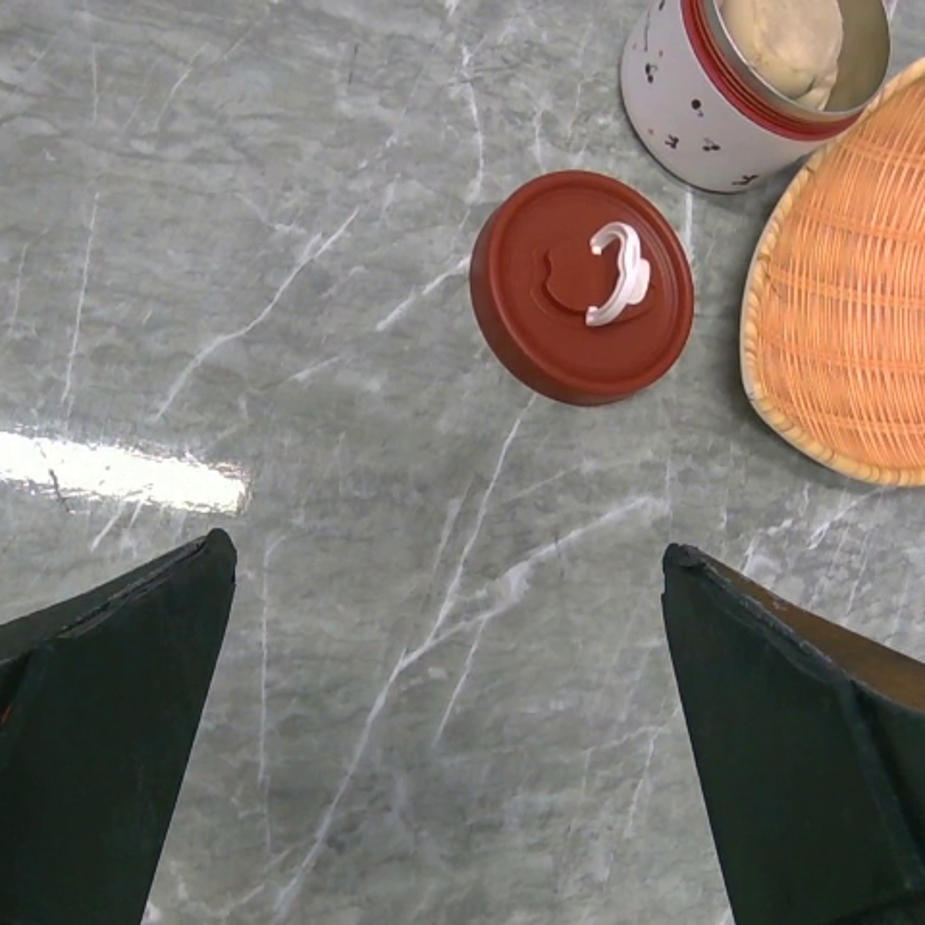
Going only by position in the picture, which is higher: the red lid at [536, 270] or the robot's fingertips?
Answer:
The red lid at [536, 270] is higher in the picture.
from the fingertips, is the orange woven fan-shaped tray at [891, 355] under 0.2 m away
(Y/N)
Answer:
N.
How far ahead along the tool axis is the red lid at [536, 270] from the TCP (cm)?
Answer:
In the pointing direction, the distance still to close between the jaws and the red lid at [536, 270] is 21.8 cm.
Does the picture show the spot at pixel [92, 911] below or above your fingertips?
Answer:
The spot at pixel [92, 911] appears below the fingertips in the picture.
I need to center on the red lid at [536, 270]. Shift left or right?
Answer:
The red lid at [536, 270] is positioned to the gripper's right.
